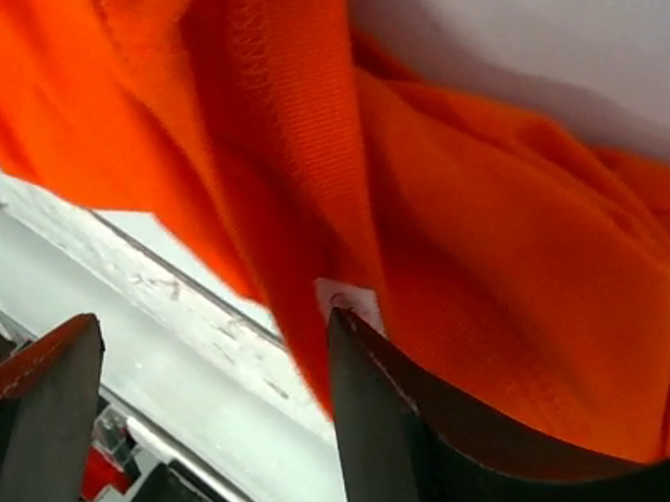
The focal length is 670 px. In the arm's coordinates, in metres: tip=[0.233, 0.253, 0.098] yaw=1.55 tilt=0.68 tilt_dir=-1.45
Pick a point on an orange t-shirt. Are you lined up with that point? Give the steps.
Orange t-shirt: pixel (508, 268)
Spot straight below the gripper: (312, 214)
Gap right in the picture ≈ 0.046 m
Gap up in the picture ≈ 0.014 m (measured parallel to the ground, though from here the point appears below the landing spot)
Picture right, in the arm's axes = (cos(yaw), sin(yaw)) = (cos(1.55), sin(1.55)) = (0.021, 1.000)
Picture up, in the arm's axes = (-sin(yaw), cos(yaw)) = (-1.000, 0.021)
Move = gap right × picture right + gap up × picture up = 0.046 × (0.021, 1.000) + 0.014 × (-1.000, 0.021) = (-0.013, 0.046) m
New position = tip + move = (0.233, 0.253) + (-0.013, 0.046) = (0.220, 0.299) m
Length of the move = √((-0.013)² + 0.046²) = 0.048 m
Lined up (within 0.02 m)? 0.048 ≥ 0.02, so no
